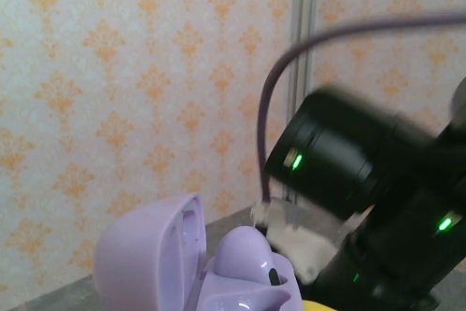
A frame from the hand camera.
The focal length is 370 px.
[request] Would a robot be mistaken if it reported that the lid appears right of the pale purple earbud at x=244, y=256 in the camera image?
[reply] Yes
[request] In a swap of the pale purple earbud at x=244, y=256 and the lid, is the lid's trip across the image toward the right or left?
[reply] Right
